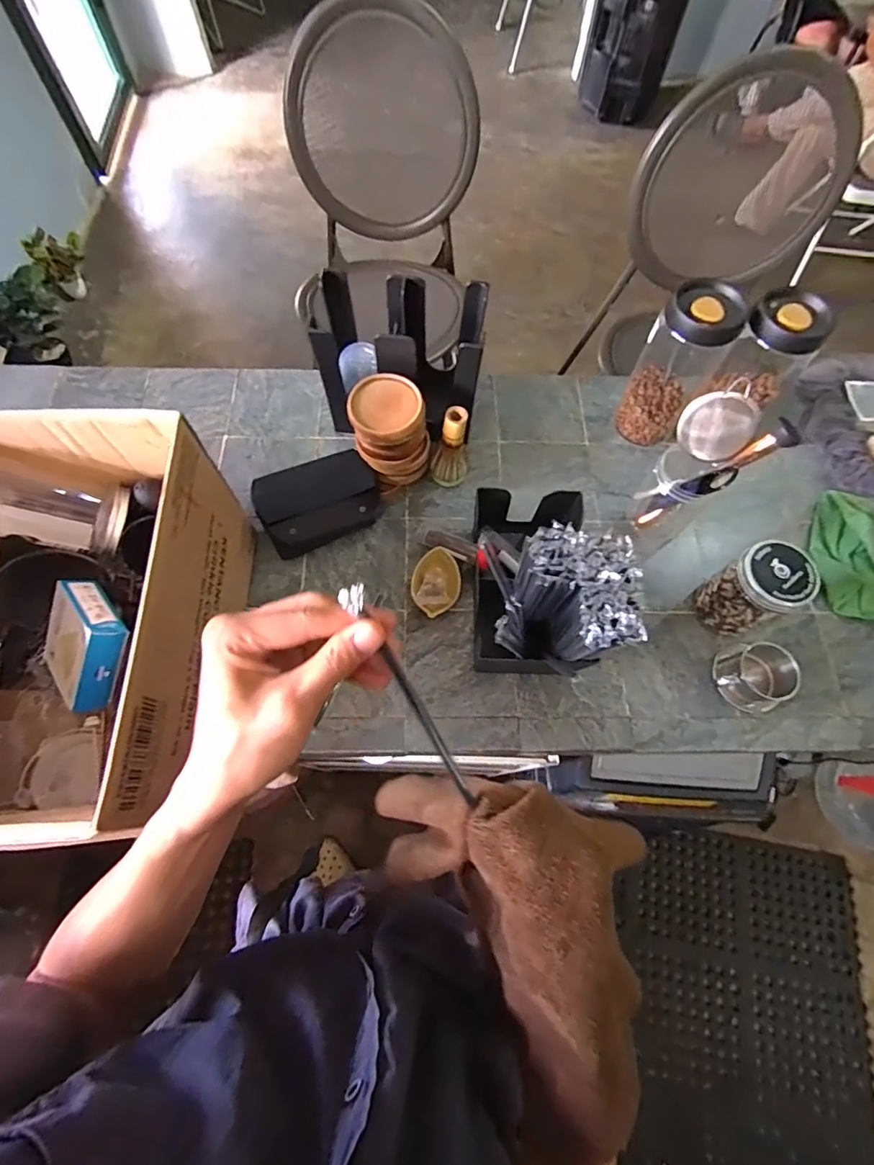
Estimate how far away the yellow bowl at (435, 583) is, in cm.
69.8
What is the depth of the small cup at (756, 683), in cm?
65.4
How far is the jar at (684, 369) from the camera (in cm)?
73.9
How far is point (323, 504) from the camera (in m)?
0.713
